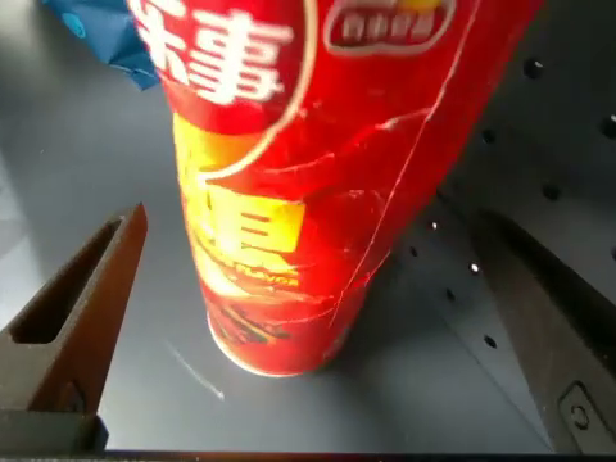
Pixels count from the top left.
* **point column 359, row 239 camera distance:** 9 cm
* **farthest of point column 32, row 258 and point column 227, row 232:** point column 32, row 258
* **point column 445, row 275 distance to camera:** 18 cm
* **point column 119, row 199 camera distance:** 23 cm
